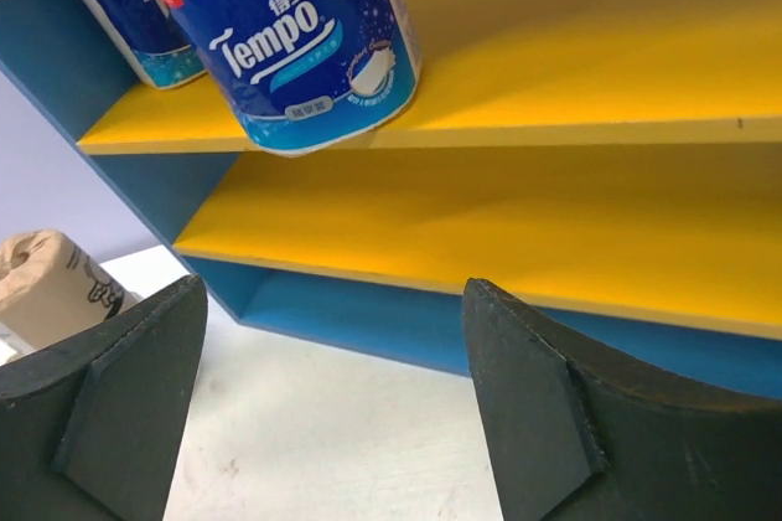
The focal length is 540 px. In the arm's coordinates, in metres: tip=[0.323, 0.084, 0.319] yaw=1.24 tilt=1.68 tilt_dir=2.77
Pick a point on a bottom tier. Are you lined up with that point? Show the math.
Bottom tier: pixel (566, 223)
Going straight down, the gripper lands at: (481, 506)
Offset right in the image ≈ 0.088 m
Offset up in the image ≈ 0.163 m
Image right, in the arm's axes = (cos(yaw), sin(yaw)) = (cos(1.24), sin(1.24)) = (0.325, 0.946)
Image up, in the arm's axes = (-sin(yaw), cos(yaw)) = (-0.946, 0.325)
Move = offset right × image right + offset up × image up = 0.088 × (0.325, 0.946) + 0.163 × (-0.946, 0.325) = (-0.126, 0.136) m
Goal = tip + move = (0.323, 0.084) + (-0.126, 0.136) = (0.197, 0.220) m
Length of the move = √((-0.126)² + 0.136²) = 0.185 m
Lined up (within 0.02 m)? 0.185 ≥ 0.02, so no
